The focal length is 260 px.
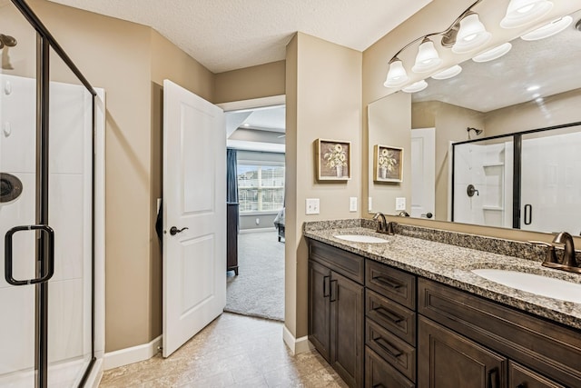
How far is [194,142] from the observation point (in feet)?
7.50

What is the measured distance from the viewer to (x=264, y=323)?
2.54m

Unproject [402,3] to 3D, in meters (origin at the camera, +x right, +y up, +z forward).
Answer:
(0.76, 1.29, 1.75)

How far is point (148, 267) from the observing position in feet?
6.68

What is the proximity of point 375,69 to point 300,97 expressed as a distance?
718 millimetres

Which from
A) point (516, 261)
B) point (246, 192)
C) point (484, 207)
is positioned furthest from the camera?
point (246, 192)

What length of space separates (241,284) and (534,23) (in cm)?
362

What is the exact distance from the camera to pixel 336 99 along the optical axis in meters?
2.23

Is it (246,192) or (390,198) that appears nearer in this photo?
(390,198)

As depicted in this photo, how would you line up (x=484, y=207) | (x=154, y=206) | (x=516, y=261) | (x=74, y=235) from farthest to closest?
(x=154, y=206), (x=74, y=235), (x=484, y=207), (x=516, y=261)

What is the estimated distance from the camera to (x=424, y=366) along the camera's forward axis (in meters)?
1.09

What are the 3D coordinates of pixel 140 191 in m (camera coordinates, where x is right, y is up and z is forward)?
(-1.17, 0.02, 2.01)

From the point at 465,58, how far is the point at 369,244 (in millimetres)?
1260

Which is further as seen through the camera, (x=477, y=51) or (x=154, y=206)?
(x=154, y=206)

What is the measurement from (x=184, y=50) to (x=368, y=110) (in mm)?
1753

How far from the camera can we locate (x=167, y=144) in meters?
2.04

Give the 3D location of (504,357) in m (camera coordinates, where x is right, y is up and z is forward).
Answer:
(0.68, -0.52, 0.82)

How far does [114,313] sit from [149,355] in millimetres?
427

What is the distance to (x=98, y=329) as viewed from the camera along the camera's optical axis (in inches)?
73.7

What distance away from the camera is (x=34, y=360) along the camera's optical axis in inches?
53.0

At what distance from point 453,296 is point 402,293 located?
260 millimetres

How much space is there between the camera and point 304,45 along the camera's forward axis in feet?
6.88

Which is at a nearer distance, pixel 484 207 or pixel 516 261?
pixel 516 261
